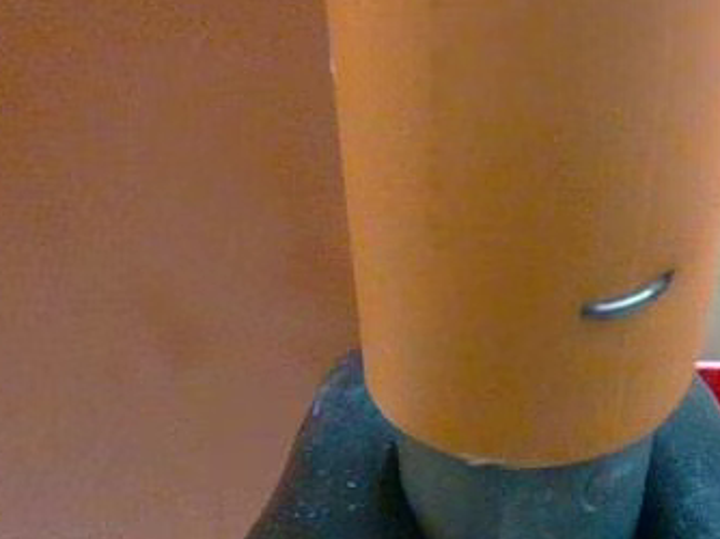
- What distance separates point (611, 87) from the camera, in mm?
- About 57 mm from the camera.
- Need depth of point (481, 524) from the camera. Use mm.
- 63 mm from the camera.
- distance camera point (471, 505)
Use mm.
- 62 mm or so.
- Check whether the distance from the camera to point (481, 59) is below 31 mm. Return a boolean.
- false
- What is the distance between the camera and point (628, 514), in mm?
- 65 mm, roughly.
